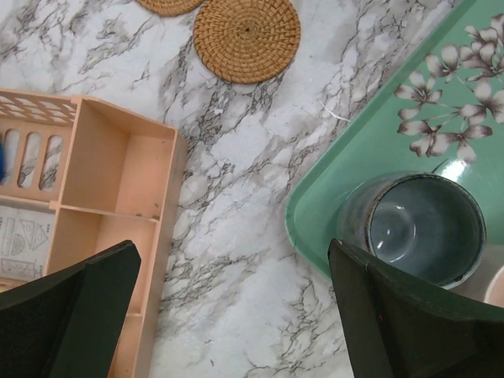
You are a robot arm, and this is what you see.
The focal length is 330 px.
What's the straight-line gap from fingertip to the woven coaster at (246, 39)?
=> 25.8 cm
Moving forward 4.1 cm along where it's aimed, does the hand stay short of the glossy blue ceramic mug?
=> Yes
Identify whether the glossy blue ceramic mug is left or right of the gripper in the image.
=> Right
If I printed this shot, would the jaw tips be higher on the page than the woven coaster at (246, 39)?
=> No
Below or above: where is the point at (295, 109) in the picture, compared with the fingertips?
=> Above
